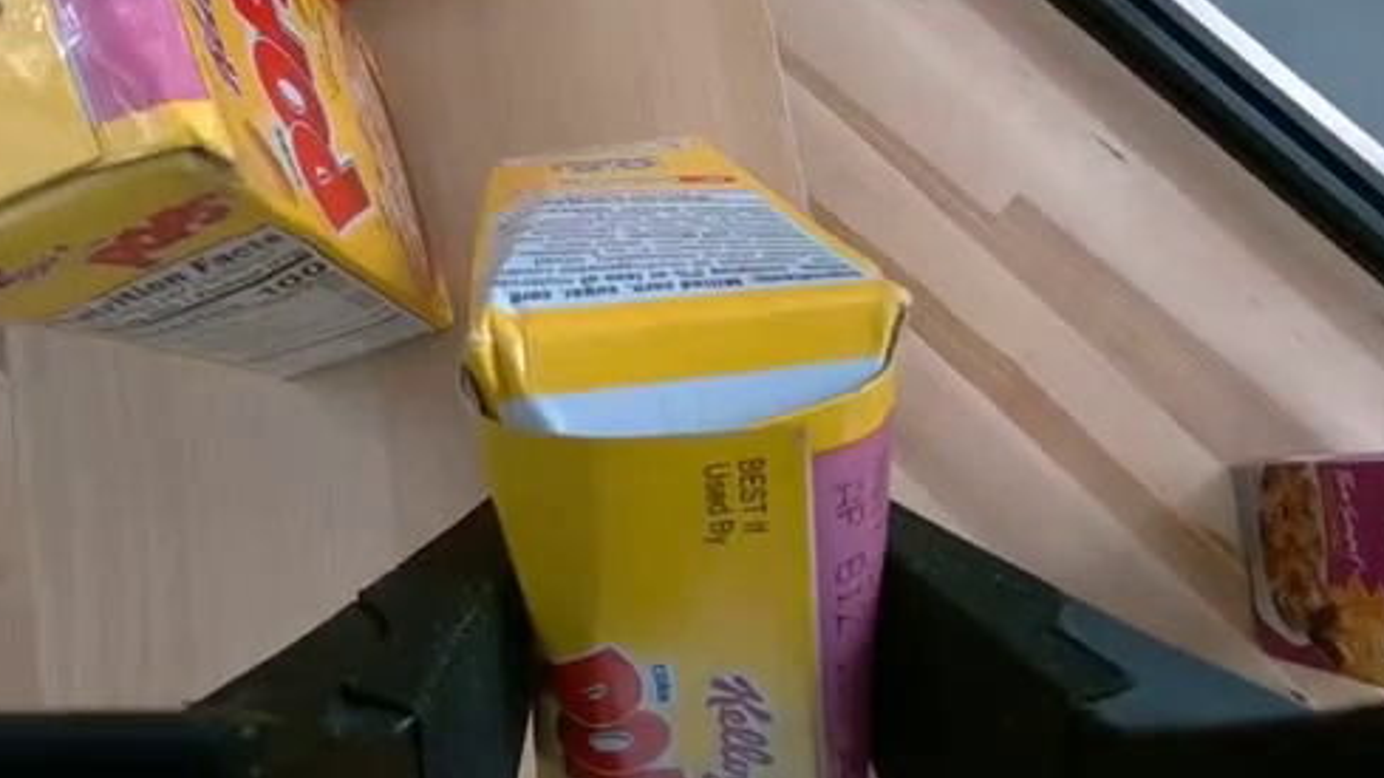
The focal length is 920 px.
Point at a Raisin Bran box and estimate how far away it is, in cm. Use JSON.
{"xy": [1379, 555], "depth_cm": 28.9}
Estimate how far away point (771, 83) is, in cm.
22.3
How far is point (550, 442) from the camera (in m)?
0.07
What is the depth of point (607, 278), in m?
0.08
